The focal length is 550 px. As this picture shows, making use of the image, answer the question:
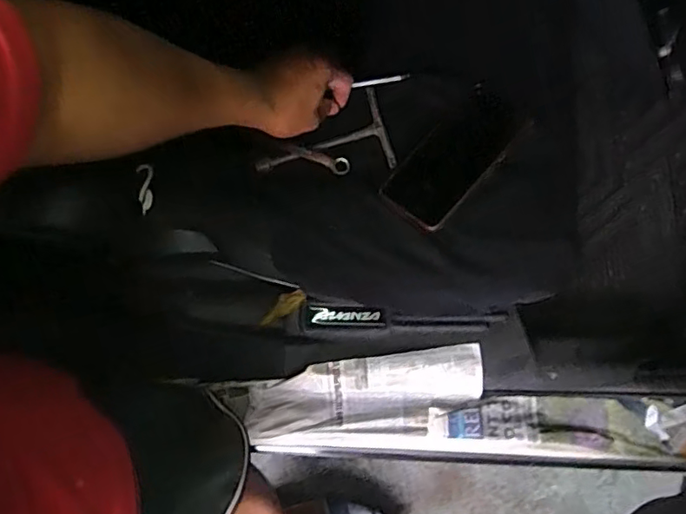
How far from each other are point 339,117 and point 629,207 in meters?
0.598

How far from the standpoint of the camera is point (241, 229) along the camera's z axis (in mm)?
619

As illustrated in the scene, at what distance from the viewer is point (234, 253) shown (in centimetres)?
62.1

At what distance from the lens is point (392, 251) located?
1.780ft

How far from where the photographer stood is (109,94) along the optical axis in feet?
1.145

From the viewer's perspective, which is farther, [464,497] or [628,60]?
[464,497]

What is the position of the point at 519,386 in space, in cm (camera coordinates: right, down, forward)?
(25.8, 18.9, 80.3)

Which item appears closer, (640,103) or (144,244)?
(144,244)

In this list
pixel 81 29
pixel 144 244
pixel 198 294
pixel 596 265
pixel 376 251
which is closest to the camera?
pixel 81 29

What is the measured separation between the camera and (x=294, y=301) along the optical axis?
0.799 metres

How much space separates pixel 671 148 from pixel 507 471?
0.711 meters

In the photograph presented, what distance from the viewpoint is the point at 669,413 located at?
739 millimetres

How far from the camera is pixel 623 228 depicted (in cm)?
93.5

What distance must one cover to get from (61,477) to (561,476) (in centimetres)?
103.3

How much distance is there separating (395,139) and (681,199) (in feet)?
2.052

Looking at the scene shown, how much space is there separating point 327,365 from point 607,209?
0.556 metres

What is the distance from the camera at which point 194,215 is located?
62.7 centimetres

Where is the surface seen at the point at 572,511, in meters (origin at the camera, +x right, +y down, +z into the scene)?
(0.468, 0.518, 1.122)

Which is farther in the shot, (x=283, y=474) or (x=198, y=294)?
(x=283, y=474)

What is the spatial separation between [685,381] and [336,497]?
716mm

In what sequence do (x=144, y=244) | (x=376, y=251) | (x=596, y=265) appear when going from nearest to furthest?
1. (x=376, y=251)
2. (x=144, y=244)
3. (x=596, y=265)

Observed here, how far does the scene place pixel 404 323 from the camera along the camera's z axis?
0.805 meters

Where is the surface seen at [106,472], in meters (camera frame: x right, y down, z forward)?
(-0.182, 0.166, 0.435)
